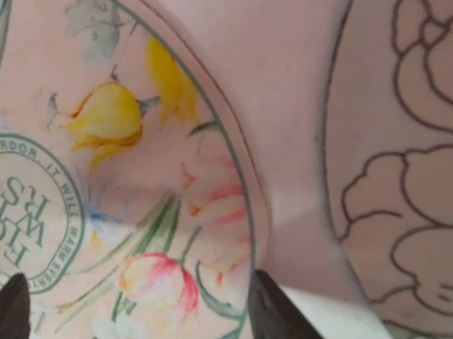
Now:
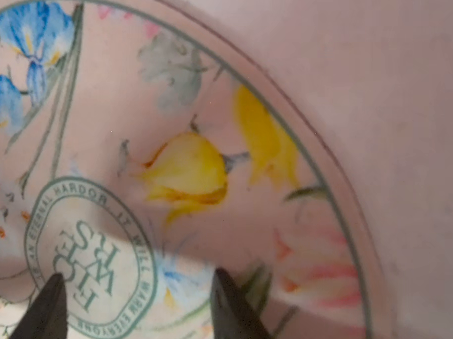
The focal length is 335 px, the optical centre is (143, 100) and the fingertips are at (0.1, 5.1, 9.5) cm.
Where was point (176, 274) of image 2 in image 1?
[101, 215]
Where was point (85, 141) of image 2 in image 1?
[15, 97]
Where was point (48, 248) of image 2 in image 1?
out of view
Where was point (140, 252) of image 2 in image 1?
[68, 200]
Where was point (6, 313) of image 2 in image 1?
out of view
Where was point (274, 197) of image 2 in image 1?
[180, 134]
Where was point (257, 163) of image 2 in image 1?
[166, 105]
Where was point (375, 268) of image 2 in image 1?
[255, 185]
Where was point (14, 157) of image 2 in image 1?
out of view
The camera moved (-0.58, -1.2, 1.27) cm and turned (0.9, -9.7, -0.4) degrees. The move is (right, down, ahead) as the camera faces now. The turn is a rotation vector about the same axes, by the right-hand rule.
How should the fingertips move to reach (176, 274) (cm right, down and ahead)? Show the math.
Same point in image 1: (101, 215)
Lens distortion: small
Without the rotation = (101, 215) rotated by (-0.9, 9.7, 0.4) degrees = (157, 220)
Shift in y = 220 - 274 = -54 px
Pixels from centre = 220 - 100 = 120 px
Depth = (focal length · move down - pixels from centre · move ahead) / shift = (335 · (-1.2) - 120 · 1.27) / (-54) = (-402 - 152.4) / (-54) = -554.4 / (-54) = 10.3 cm
Right of the camera ≈ 1.0 cm
Down from the camera ≈ 5.0 cm
From the fingertips = (right, down, depth) - fingertips = (1.0, 5.0, 10.3) - (0.1, 5.1, 9.5) = (0.9, -0.1, 0.8) cm
If I closed now, would that point be between the fingertips? maybe
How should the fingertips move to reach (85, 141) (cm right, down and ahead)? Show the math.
Same point in image 1: (15, 97)
Lens distortion: small
Without the rotation = (15, 97) rotated by (-0.9, 9.7, 0.4) degrees = (77, 102)
Shift in y = 102 - 141 = -39 px
Pixels from centre = 102 - 100 = 2 px
Depth = (focal length · move down - pixels from centre · move ahead) / shift = (335 · (-1.2) - 2 · 1.27) / (-39) = (-402 - 2.54) / (-39) = -404.54 / (-39) = 10.4 cm
Right of the camera = (x - centre x) · depth / focal length = (85 - 143) · 10.4 / 335 = -1.8 cm
Down from the camera = (y - centre y) · depth / focal length = (141 - 100) · 10.4 / 335 = 1.3 cm
From the fingertips = (right, down, depth) - fingertips = (-1.8, 1.3, 10.4) - (0.1, 5.1, 9.5) = (-1.9, -3.8, 0.9) cm
If I closed now, would that point be between the fingertips? no
